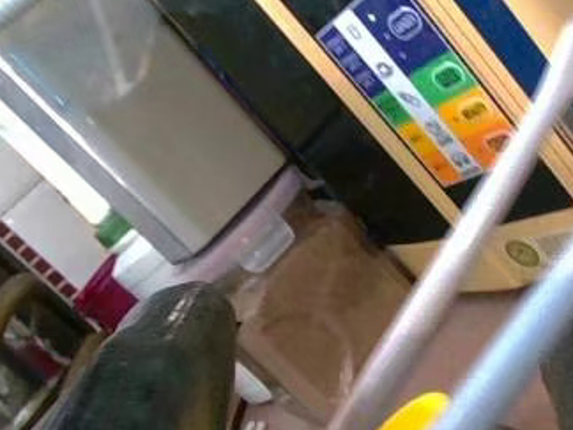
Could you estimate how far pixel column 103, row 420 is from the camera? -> 6.3 centimeters.
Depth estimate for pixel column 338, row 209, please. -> 46.1 centimeters.
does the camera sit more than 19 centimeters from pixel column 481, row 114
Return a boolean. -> True
